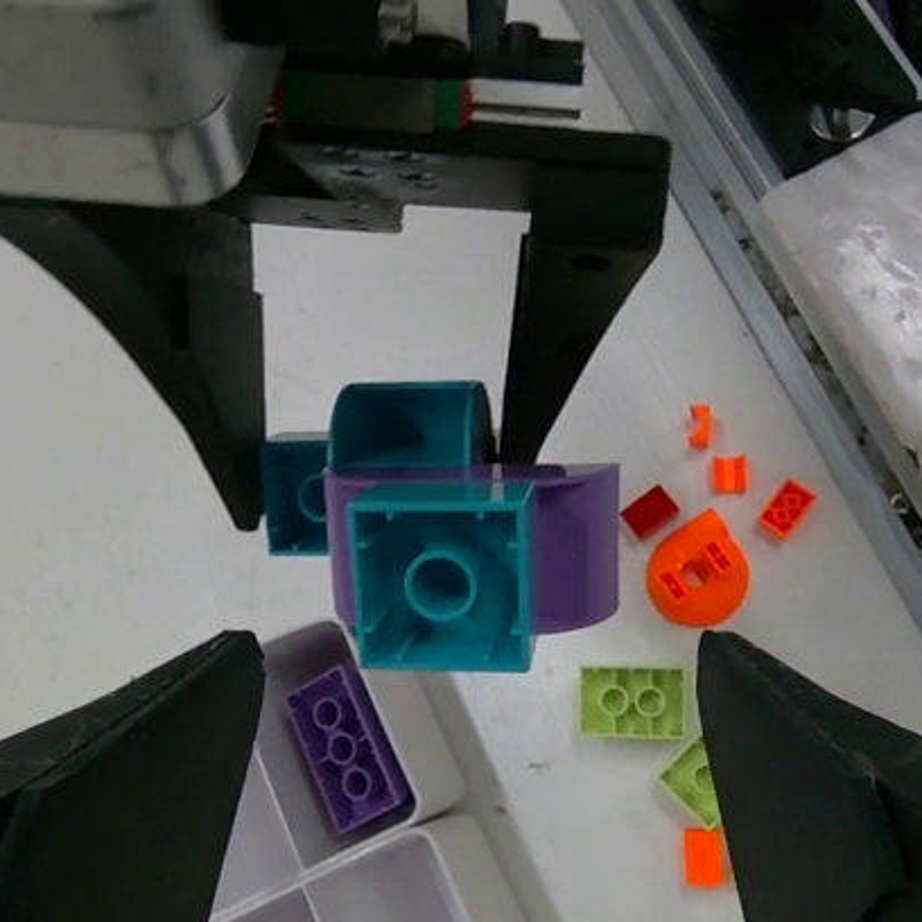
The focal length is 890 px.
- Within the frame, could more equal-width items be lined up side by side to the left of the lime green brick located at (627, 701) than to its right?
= yes
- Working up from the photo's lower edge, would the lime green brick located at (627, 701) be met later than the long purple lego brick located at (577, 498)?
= no
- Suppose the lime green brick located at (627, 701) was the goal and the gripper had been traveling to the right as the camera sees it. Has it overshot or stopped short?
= stopped short
